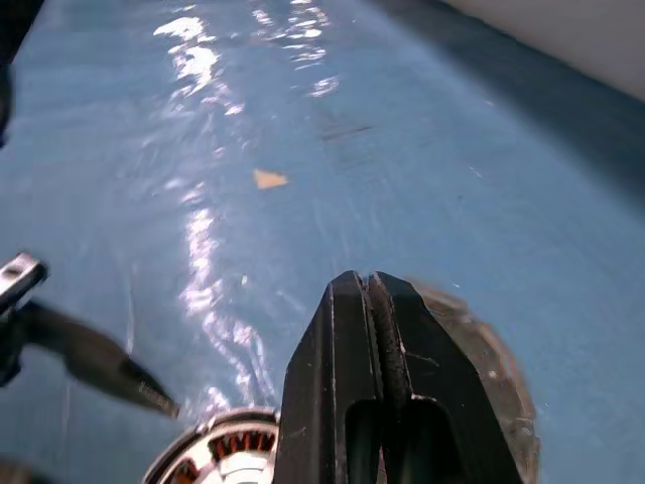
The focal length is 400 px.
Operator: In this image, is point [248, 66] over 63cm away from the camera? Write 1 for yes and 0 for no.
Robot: 0
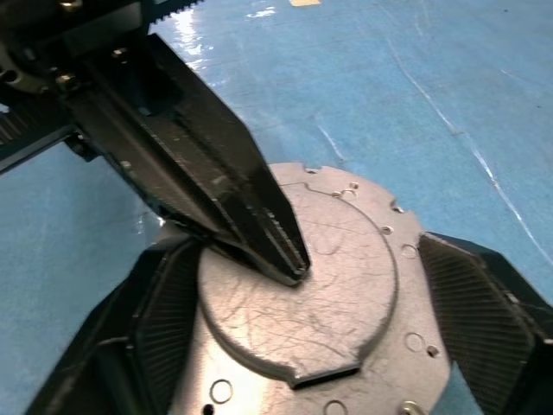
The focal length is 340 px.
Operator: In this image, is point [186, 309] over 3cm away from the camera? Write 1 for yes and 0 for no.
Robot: 1
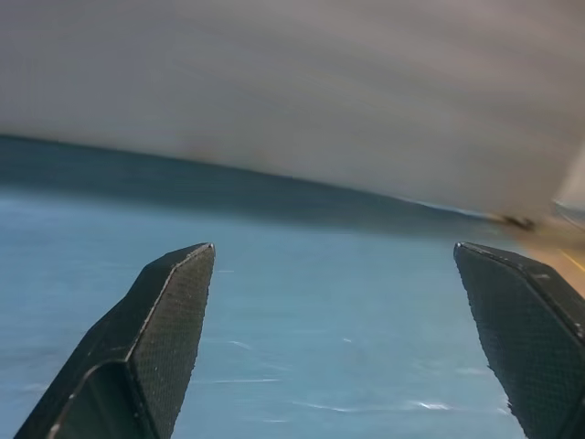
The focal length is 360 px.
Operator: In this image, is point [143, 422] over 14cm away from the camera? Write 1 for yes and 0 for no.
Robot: 0
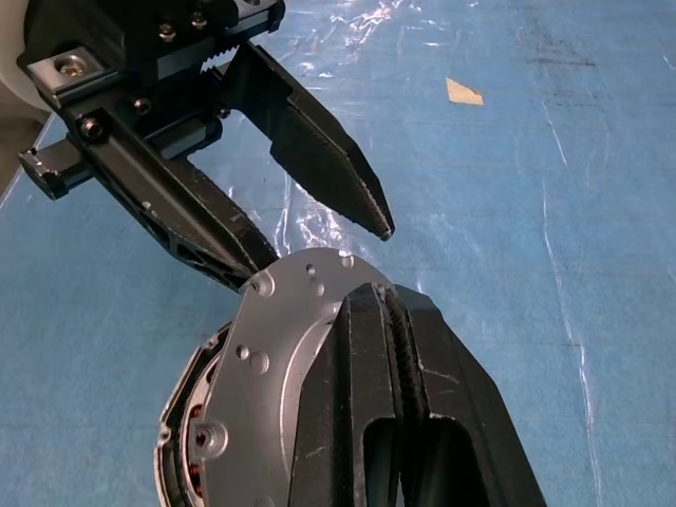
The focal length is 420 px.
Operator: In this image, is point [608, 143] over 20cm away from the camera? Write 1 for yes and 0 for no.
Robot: 1
